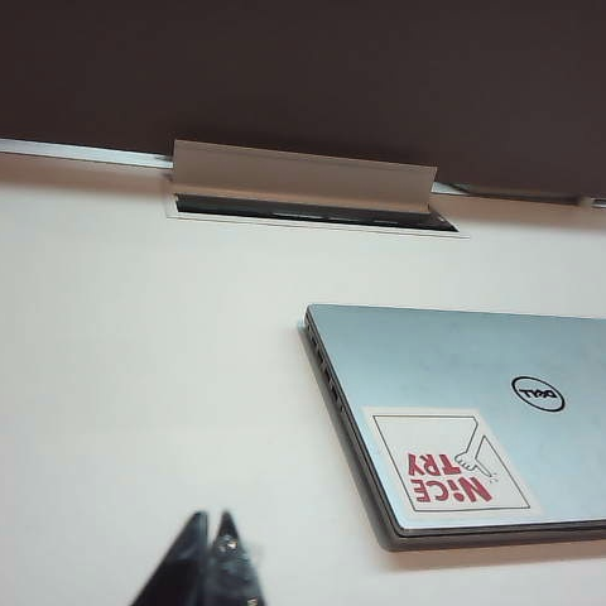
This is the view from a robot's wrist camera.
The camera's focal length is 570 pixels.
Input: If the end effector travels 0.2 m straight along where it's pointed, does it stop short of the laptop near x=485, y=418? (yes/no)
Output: yes
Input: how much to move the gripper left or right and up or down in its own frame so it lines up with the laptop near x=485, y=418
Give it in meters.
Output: right 0.161 / down 0.190
